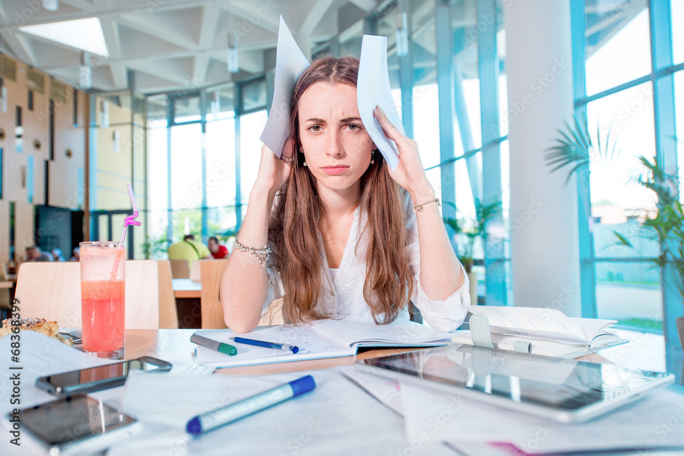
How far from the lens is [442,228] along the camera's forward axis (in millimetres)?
1157

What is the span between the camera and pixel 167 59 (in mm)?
10445

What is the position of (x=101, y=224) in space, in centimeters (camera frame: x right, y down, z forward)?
(-611, -9, 1112)

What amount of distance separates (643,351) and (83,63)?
7.60m

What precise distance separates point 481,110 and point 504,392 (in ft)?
17.7

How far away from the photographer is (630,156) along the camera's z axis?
3.40m

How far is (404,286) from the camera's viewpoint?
1.28m

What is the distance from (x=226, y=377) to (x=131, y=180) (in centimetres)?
1246

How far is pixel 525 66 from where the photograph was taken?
4203 mm

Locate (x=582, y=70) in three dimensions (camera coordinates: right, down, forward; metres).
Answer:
(2.25, -1.47, 4.10)

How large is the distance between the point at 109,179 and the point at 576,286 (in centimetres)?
1119

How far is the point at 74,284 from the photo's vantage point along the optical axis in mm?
1313

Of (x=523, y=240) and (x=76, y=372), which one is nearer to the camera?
(x=76, y=372)

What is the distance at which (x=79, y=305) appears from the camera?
1290mm

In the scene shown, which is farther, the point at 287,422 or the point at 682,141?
the point at 682,141

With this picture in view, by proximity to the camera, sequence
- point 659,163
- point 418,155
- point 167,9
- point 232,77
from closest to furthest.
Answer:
1. point 418,155
2. point 659,163
3. point 167,9
4. point 232,77

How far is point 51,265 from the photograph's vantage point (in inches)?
52.7

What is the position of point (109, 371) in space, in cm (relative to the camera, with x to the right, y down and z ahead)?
(-33, 20, 62)

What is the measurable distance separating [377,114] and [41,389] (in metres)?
0.93

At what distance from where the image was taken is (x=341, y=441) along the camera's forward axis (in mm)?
416

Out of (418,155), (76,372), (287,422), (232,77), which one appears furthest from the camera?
(232,77)

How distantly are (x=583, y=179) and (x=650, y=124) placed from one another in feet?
2.61

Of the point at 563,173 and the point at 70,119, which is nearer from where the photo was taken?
the point at 563,173
